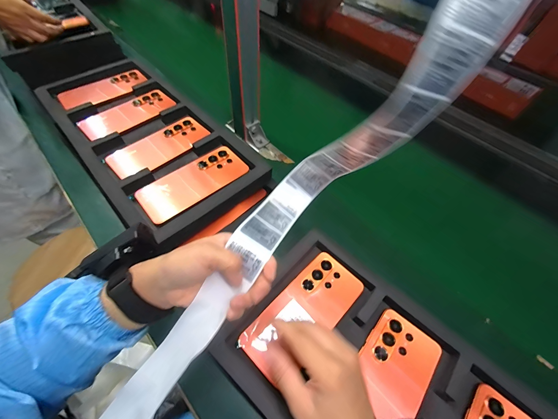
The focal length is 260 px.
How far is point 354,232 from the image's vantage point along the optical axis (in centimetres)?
53.8

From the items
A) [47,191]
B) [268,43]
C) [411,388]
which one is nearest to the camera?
[411,388]

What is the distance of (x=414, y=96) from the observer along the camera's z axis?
17.4cm

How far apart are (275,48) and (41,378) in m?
1.35

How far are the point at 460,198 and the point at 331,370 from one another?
41.1cm

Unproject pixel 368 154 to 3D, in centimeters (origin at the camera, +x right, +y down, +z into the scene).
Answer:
(8.5, -5.2, 24.3)

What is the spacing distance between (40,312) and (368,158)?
0.33 metres

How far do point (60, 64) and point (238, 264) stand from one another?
2.255 feet

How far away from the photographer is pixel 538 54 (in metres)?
0.85

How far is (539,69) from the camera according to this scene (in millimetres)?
853

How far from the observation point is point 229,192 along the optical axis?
39.1 centimetres

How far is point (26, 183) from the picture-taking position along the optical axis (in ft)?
2.08

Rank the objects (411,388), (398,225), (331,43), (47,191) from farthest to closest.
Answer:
1. (331,43)
2. (47,191)
3. (398,225)
4. (411,388)

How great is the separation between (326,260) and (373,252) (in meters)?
0.19

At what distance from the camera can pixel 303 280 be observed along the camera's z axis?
0.36 m

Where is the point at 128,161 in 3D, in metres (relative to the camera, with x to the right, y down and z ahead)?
(-0.257, -0.083, 0.439)

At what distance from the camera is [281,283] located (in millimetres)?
361

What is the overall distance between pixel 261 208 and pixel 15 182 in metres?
0.69

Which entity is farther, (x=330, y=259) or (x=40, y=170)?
(x=40, y=170)

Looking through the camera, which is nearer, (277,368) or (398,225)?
(277,368)

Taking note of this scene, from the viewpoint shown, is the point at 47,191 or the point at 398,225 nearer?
the point at 398,225

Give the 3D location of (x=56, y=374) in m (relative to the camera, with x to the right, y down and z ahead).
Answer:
(-0.197, 0.146, 0.228)

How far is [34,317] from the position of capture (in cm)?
22.5
